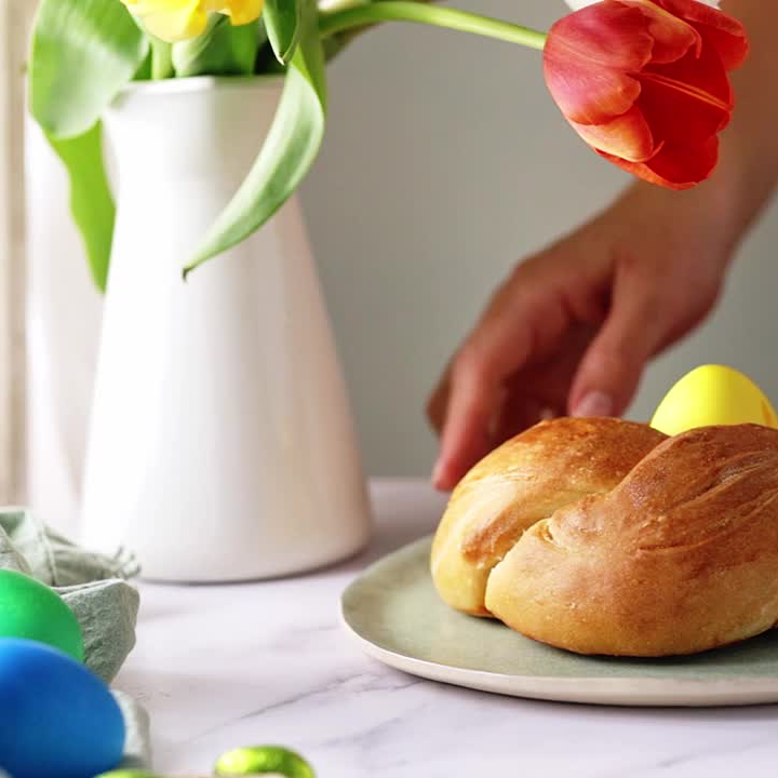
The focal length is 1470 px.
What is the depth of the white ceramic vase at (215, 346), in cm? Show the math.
Edges: (228, 80), (224, 581)
Physical size ≈ 23.3 cm
Apparent size = √((228 − 224)² + (581 − 80)²) = 501 px
Depth = focal length × physical size / apparent size = 1470 × 23.3 / 501 = 68.4 cm
